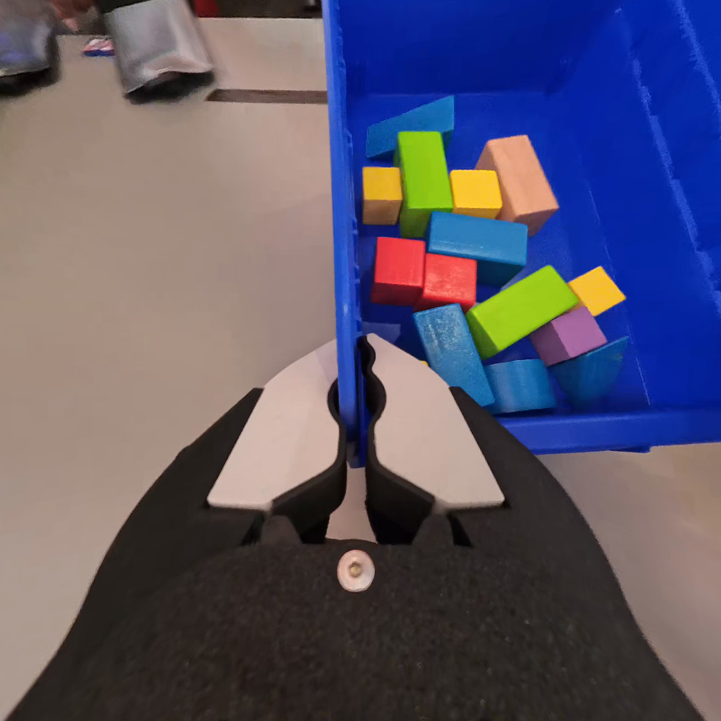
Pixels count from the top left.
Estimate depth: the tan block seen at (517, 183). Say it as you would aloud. One hundred ninety-four millimetres
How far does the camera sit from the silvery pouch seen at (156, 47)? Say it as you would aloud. Three hundred seventy-one millimetres
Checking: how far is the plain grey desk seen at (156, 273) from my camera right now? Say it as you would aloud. Two hundred eighty millimetres
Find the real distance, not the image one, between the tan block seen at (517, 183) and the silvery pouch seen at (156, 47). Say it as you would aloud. Four hundred seventy-seven millimetres
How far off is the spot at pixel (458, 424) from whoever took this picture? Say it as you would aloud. Eighty-two millimetres
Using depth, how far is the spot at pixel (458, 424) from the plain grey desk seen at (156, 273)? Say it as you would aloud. Three hundred nine millimetres
